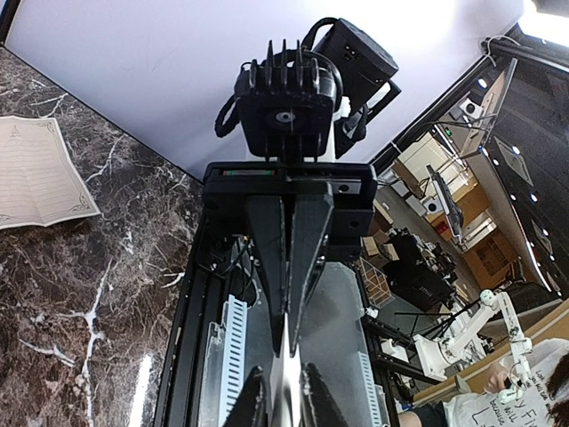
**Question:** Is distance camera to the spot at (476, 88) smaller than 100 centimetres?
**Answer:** Yes.

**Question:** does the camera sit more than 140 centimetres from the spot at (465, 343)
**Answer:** No.

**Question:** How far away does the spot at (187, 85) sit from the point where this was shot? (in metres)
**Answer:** About 0.620 metres.

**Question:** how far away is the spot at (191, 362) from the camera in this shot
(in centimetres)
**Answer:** About 37.9 centimetres.

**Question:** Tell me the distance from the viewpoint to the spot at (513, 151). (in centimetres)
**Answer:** About 390.0 centimetres.

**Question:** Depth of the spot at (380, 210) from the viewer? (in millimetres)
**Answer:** About 3657 millimetres.

